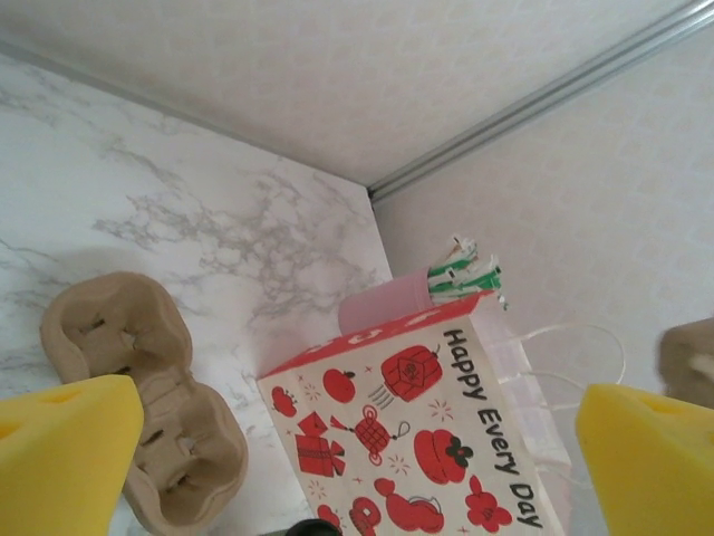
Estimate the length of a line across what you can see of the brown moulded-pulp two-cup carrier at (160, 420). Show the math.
Real size ≈ 21.4 cm
Edges: (84, 281), (214, 516)
Size in the image = √((214 − 84)² + (516 − 281)²) = 269 px
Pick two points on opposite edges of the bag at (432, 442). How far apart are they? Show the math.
Real size ≈ 28.1 cm
Edges: (306, 495), (542, 397)
Size in the image = √((542 − 306)² + (495 − 397)²) = 256 px
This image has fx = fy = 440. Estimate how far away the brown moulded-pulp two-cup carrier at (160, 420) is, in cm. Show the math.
Depth = focal length × real size / size in the image = 440 × 21.4 / 269 = 35.0 cm
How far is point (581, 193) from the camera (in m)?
0.75
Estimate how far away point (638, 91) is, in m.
0.71
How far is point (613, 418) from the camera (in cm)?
8.2
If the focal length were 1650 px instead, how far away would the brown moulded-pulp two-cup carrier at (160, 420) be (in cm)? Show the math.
Depth = focal length × real size / size in the image = 1650 × 21.4 / 269 = 131.3 cm
